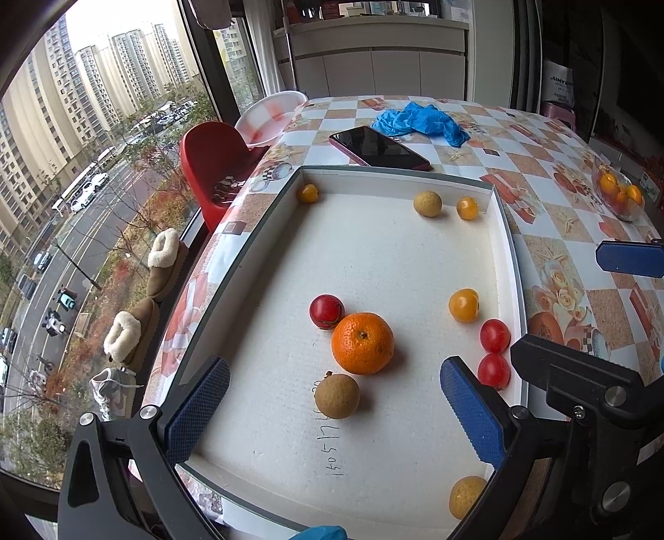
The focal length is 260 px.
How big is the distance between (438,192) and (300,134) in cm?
28.1

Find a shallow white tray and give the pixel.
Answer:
(504, 258)

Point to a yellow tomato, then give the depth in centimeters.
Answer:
(464, 305), 15.3 centimeters

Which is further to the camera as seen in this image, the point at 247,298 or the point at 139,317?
the point at 139,317

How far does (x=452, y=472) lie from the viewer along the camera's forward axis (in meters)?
0.11

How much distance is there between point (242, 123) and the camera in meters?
1.03

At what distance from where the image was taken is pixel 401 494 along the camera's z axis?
0.352 ft

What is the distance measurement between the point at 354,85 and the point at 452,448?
1704 mm

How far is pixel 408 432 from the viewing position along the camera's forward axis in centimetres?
13.0

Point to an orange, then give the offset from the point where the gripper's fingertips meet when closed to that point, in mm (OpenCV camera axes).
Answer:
(362, 343), offset (15, -2, 5)

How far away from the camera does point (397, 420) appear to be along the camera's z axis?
135mm

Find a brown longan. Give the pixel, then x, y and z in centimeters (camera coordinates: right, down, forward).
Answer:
(336,395), at (0.1, 5.9, 12.6)

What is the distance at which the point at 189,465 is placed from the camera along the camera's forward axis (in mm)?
117

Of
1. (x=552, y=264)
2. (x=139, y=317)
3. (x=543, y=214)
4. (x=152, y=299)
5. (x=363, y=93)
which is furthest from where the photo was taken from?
(x=363, y=93)

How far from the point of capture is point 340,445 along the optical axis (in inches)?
5.13

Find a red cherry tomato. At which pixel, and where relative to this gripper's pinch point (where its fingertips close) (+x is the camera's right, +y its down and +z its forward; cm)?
(326,312), offset (-0.5, -1.7, 3.1)

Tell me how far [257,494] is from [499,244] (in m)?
0.26

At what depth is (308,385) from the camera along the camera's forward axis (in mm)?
155

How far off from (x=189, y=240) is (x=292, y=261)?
0.84 meters

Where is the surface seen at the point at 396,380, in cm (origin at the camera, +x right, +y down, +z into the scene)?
(3.9, 6.0, 15.0)

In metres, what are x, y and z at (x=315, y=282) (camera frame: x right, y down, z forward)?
(-0.016, -0.001, 0.203)

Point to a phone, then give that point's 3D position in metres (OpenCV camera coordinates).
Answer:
(379, 148), at (0.060, -0.184, 0.312)

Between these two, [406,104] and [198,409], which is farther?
[406,104]
